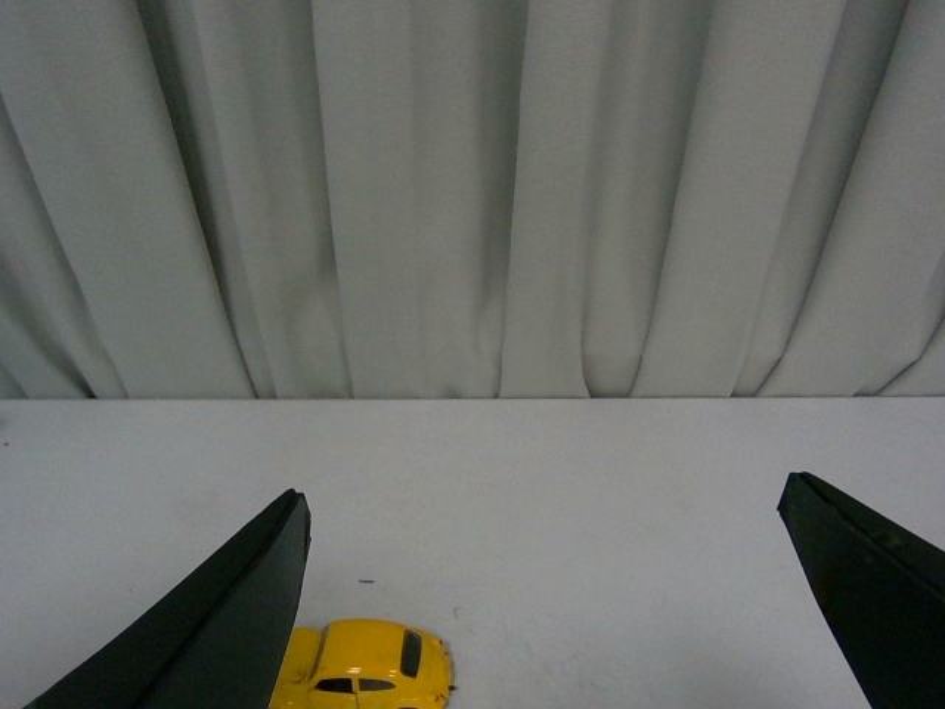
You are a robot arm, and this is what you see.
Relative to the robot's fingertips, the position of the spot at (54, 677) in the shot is lower.
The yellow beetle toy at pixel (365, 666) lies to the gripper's left.
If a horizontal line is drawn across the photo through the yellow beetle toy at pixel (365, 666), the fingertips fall above it.
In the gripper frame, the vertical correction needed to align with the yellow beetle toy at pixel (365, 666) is 8.3 inches down.
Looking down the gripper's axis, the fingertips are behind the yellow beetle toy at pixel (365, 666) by 4.0 inches.
